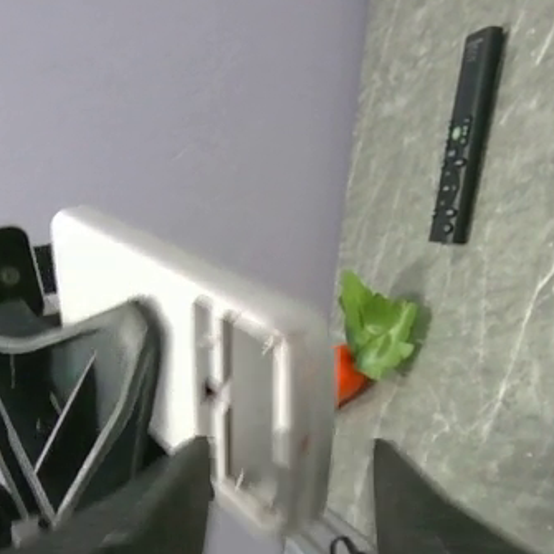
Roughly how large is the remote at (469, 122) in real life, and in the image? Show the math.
Physical span ~ 15.3 cm
Edge pixels: (447, 242), (488, 26)
Apparent span = sqrt((488 - 447)**2 + (242 - 26)**2) = 220 px
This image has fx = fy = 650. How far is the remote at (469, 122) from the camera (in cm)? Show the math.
Depth = focal length * physical span / apparent span = 650 * 15.3 / 220 = 45.2 cm
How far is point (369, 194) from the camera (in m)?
0.653
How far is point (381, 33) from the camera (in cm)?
66.1
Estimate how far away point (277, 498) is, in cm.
14.5
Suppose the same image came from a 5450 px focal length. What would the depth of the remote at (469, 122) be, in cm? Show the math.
Depth = focal length * physical span / apparent span = 5450 * 15.3 / 220 = 379.0 cm
